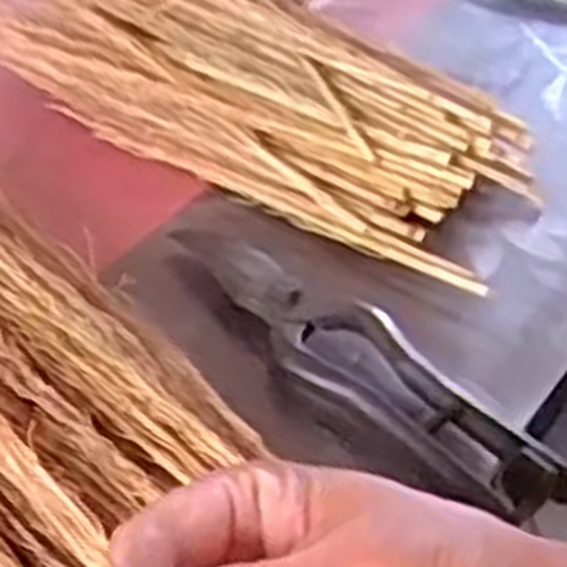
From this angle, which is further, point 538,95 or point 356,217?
point 538,95

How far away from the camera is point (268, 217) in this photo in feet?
1.72

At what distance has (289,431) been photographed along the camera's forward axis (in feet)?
1.45

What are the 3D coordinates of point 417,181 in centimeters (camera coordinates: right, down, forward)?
(5.8, -4.4, 51.2)

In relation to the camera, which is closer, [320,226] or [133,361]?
[133,361]

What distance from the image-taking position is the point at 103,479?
37.0 cm

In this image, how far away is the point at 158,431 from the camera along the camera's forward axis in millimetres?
383

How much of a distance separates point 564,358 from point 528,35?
261mm

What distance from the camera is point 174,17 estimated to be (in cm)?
56.3

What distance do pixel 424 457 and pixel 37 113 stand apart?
0.966 feet

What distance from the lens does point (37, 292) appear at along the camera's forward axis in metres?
0.42

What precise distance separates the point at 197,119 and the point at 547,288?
0.564 feet

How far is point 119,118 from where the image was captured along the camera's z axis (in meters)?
0.55

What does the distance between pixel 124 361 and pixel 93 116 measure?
0.633 feet

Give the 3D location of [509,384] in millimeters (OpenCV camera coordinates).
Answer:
(87, 39, 454)

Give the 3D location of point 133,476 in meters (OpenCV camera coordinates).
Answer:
(-0.049, 0.063, 0.368)

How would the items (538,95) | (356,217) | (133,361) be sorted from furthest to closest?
1. (538,95)
2. (356,217)
3. (133,361)

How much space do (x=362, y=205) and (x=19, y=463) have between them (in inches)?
8.23

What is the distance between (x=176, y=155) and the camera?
0.54m

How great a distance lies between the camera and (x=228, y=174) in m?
0.53

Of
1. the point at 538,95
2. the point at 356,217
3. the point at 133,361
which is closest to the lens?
the point at 133,361

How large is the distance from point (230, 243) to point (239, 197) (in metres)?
0.04
